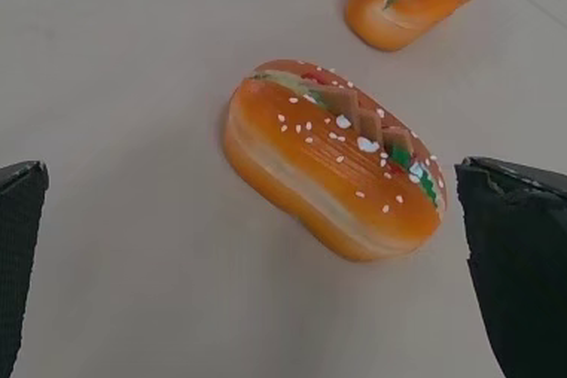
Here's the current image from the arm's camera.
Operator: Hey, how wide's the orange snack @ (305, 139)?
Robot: 47 mm
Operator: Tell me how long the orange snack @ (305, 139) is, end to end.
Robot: 79 mm
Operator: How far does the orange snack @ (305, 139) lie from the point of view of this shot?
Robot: 189 mm
